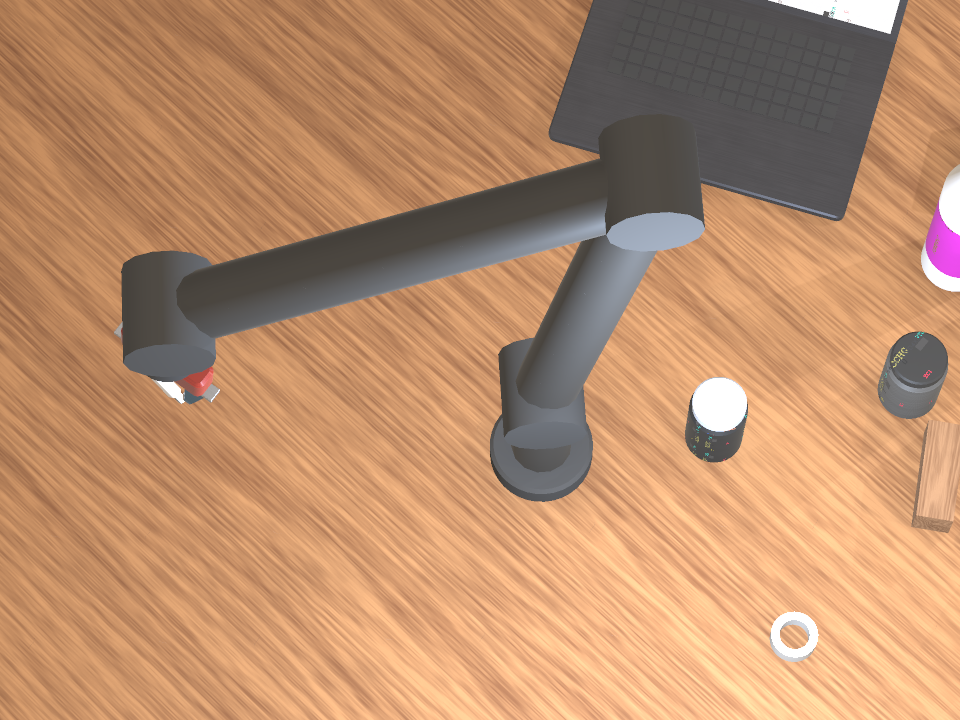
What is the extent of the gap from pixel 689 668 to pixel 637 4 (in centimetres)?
78.2

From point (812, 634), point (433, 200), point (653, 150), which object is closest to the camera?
point (653, 150)

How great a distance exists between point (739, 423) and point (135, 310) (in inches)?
29.04

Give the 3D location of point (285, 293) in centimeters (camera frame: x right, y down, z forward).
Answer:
(-17.5, -6.0, 264.8)

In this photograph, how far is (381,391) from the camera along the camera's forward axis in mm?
3242

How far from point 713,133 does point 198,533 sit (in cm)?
73.5

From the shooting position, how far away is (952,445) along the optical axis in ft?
10.391

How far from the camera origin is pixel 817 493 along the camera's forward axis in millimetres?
3194

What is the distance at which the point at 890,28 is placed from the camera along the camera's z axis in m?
3.361

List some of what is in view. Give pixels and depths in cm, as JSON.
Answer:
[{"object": "jar", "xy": [913, 375], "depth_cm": 312.5}]

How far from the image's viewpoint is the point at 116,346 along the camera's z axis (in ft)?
10.710

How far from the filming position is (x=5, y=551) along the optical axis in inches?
125.29

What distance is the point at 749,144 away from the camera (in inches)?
131.02

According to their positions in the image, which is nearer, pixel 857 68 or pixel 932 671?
pixel 932 671

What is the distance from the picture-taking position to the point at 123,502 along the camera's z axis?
10.500 ft

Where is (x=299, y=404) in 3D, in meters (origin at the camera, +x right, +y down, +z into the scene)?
(-0.198, 0.049, 3.238)

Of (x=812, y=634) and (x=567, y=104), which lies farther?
(x=567, y=104)

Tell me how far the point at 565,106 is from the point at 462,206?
781 millimetres
